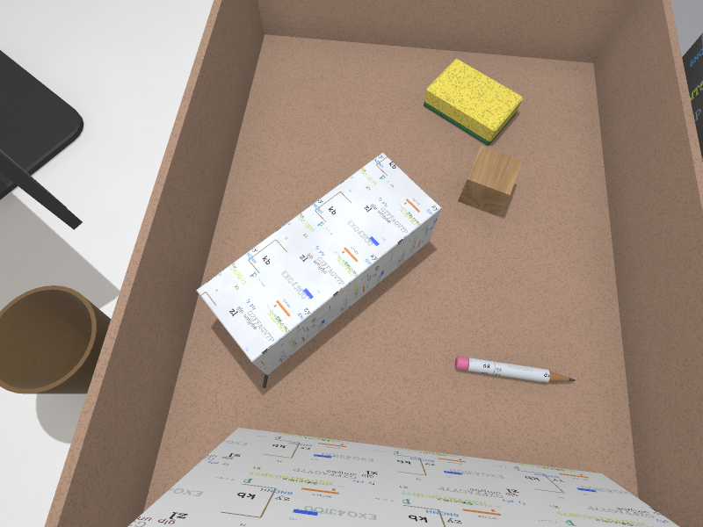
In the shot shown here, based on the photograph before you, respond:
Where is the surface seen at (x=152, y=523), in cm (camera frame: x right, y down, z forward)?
(-8.8, 11.5, 20.2)

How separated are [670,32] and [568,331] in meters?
0.27

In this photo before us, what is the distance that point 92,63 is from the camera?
0.53m

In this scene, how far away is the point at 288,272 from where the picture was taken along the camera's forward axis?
0.36m

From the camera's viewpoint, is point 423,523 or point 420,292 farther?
point 420,292

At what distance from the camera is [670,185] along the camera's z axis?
0.36 metres

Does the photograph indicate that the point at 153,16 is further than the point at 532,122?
Yes

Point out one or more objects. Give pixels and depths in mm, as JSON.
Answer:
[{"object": "sponge", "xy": [472, 101], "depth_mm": 475}, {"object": "box", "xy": [321, 262], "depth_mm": 362}, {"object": "cup", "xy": [50, 342], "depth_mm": 359}, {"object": "marker", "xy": [509, 370], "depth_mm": 388}]

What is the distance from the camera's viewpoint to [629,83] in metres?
0.45

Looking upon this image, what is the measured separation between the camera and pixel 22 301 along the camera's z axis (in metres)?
0.32

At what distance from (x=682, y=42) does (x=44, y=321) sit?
2147mm

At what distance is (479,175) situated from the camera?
16.75 inches

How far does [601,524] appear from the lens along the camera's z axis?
257 millimetres

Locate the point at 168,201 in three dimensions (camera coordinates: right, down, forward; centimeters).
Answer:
(-13.7, -4.6, 34.4)

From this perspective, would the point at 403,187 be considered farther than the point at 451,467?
Yes

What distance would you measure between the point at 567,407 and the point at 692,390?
0.10 meters

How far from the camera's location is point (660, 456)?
342mm

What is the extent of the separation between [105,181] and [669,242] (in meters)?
0.52
